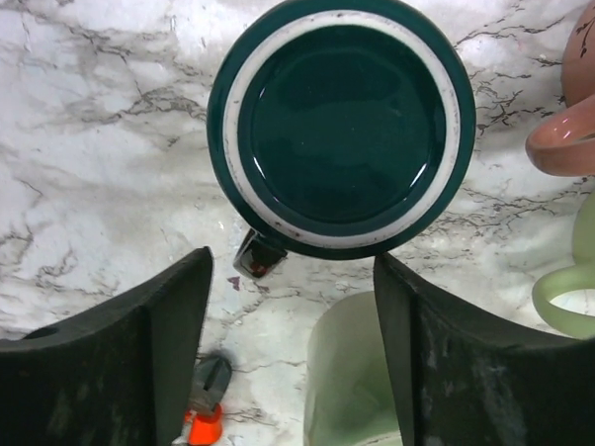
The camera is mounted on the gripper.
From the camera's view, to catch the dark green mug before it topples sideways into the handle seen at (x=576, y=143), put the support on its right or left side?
right
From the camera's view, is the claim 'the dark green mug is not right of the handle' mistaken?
no
